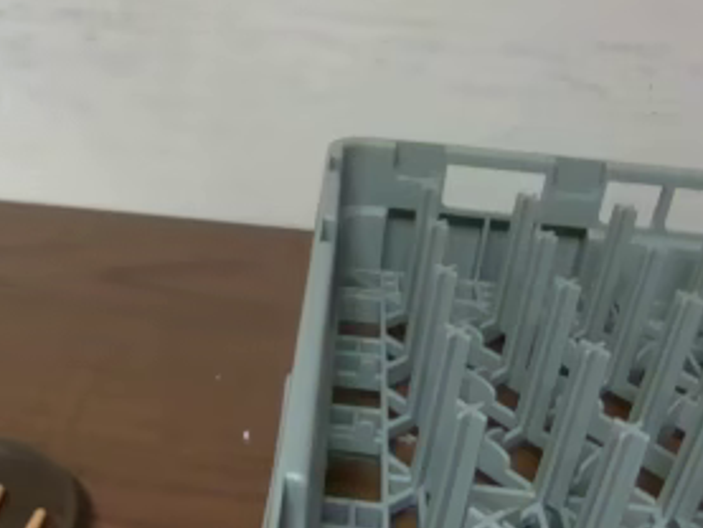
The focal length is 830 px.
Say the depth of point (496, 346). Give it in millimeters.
Approximately 487 mm
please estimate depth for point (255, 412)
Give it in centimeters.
Approximately 40.5 cm
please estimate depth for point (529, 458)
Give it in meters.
Approximately 0.393 m
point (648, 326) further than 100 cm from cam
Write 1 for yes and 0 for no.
0
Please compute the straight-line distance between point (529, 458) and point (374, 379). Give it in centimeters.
Approximately 8.4 cm
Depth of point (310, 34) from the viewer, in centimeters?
Approximately 56.5 cm
